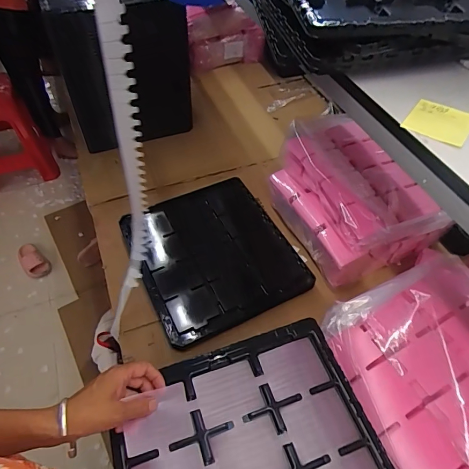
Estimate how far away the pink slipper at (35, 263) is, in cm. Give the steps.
Opposite edges: (20, 246), (46, 275)
Actual size across the view ≈ 18.3 cm
Size in the image = sqrt((46 - 20)^2 + (275 - 246)^2) = 39 px
Focal length ≈ 370 px
Depth = focal length * actual size / size in the image = 370 * 18.3 / 39 = 173.6 cm
